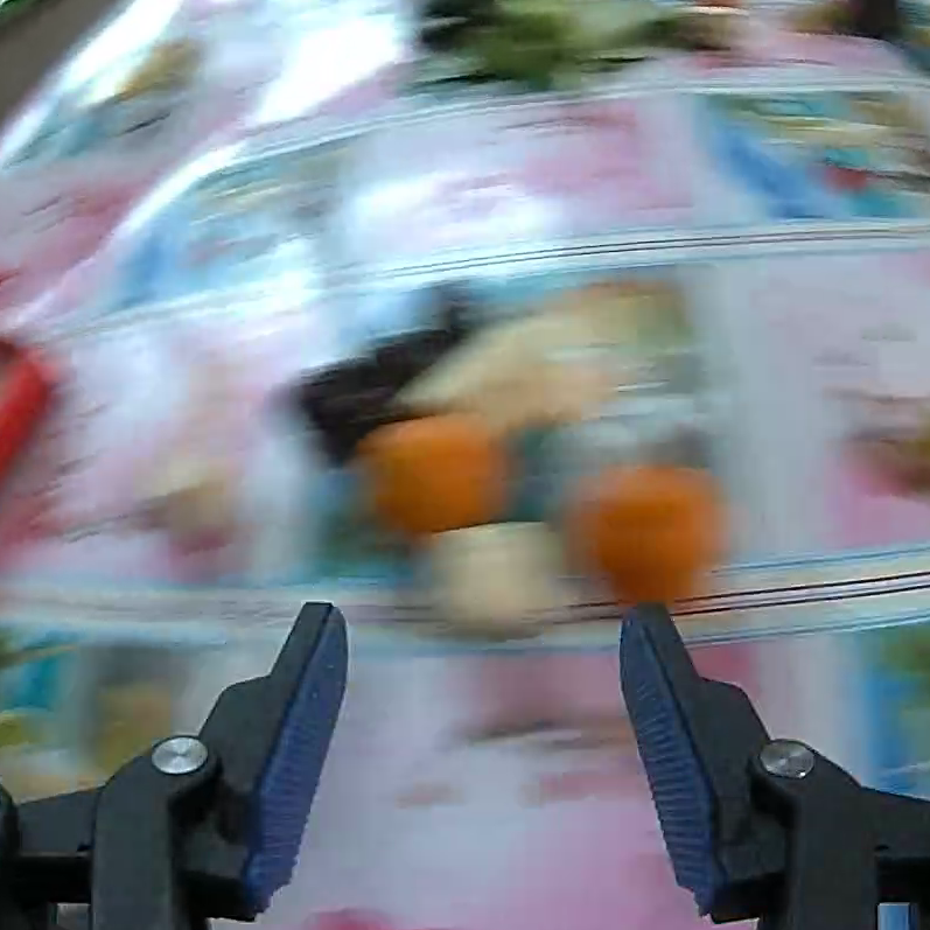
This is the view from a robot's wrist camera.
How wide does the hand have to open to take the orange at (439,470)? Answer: 3.6cm
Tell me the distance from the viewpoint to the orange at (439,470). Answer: 18.0cm
